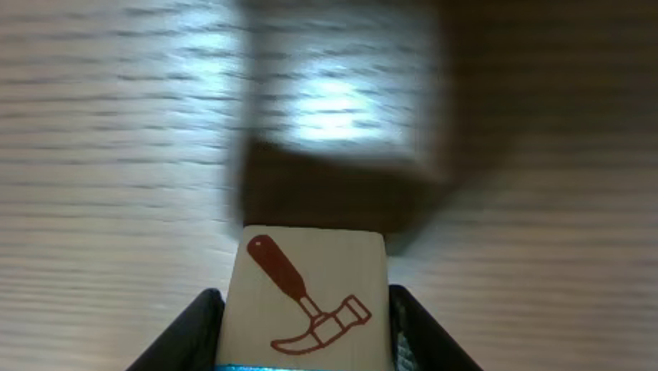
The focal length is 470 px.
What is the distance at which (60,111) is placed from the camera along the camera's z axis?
8.0 cm

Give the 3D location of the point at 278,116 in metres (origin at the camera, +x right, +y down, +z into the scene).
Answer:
(-0.009, -0.012, 0.078)

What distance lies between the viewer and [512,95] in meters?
0.074

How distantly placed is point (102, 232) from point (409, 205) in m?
0.069

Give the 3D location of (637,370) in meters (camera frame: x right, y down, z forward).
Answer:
(0.080, 0.048, 0.130)

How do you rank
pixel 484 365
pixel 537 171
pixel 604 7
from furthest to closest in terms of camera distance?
pixel 484 365, pixel 537 171, pixel 604 7

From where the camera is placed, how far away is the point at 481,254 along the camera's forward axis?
0.331 ft

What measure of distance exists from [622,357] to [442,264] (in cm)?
6.1

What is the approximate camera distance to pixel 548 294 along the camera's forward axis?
10.9cm

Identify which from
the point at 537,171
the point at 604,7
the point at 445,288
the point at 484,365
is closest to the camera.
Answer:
the point at 604,7

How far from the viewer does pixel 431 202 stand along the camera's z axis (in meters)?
0.091

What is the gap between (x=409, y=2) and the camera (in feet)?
0.210

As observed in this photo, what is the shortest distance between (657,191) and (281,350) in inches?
2.82

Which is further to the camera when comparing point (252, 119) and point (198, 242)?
point (198, 242)

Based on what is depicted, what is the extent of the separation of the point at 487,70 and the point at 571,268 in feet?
0.178

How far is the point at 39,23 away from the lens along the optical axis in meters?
0.068

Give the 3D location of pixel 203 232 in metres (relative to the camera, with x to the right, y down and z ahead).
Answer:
(-0.028, 0.010, 0.101)

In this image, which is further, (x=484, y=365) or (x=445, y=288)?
(x=484, y=365)

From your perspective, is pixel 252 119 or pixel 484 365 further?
pixel 484 365

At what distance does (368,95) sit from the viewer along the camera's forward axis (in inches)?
2.95

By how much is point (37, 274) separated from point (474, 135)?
0.367 ft

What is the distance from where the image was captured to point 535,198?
8.9 cm

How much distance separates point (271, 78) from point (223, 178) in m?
0.025
